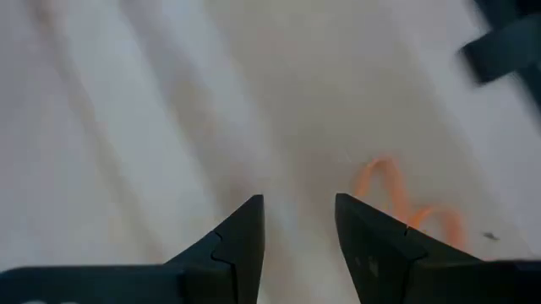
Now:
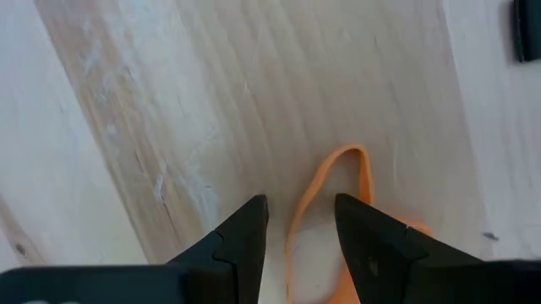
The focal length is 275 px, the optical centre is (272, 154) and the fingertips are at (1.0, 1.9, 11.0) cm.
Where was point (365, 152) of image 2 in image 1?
[391, 161]
